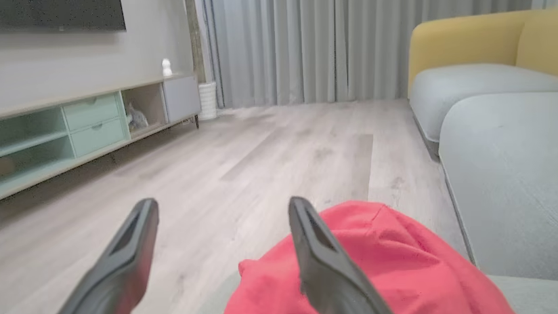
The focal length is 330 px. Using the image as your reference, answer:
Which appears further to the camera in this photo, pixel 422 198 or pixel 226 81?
pixel 226 81

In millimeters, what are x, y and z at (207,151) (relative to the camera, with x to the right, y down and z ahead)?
(-487, -37, 2232)

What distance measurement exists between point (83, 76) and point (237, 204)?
1.556 metres

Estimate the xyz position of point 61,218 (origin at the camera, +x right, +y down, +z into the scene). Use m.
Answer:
(-0.987, 0.279, 1.355)

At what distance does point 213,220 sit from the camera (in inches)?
50.98

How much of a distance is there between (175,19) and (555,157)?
125.80 inches

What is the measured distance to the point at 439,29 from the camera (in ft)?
8.462

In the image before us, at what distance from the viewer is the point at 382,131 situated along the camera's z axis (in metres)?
2.357

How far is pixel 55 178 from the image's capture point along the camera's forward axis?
1909mm

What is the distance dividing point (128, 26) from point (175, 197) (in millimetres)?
1748

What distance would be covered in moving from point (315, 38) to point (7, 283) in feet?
10.997

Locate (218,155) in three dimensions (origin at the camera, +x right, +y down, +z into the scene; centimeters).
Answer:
(-39.0, -0.8, 211.7)

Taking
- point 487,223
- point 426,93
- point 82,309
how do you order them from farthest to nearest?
point 426,93, point 487,223, point 82,309

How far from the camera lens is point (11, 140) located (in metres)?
1.517

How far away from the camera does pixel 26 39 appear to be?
5.675ft

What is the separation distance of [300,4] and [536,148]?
315.2 centimetres

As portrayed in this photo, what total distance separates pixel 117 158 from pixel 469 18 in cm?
263.2

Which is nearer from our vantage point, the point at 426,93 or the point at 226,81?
the point at 426,93

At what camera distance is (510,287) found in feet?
1.151

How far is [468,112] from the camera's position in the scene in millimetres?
1242

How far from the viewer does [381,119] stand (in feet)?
8.910

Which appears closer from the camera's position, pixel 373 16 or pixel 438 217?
pixel 438 217

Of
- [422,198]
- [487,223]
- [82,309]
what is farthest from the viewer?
[422,198]
